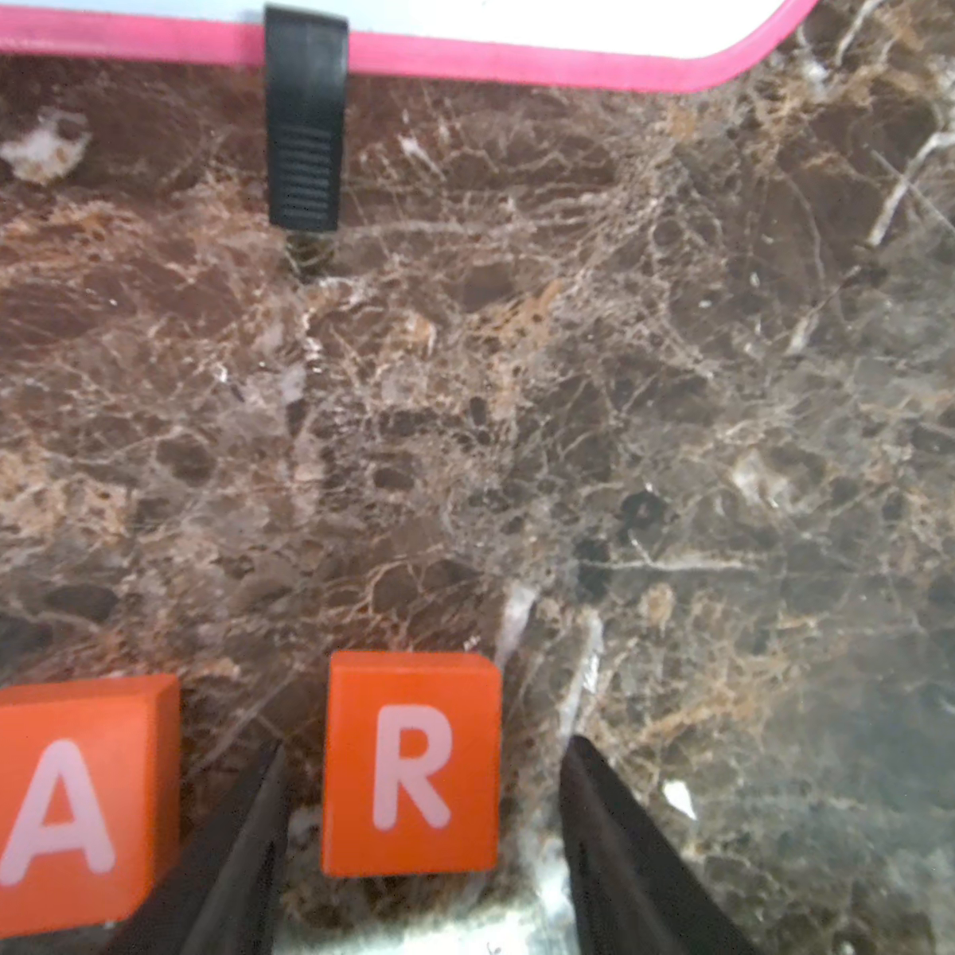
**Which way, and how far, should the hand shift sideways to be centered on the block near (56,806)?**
left: 0.054 m

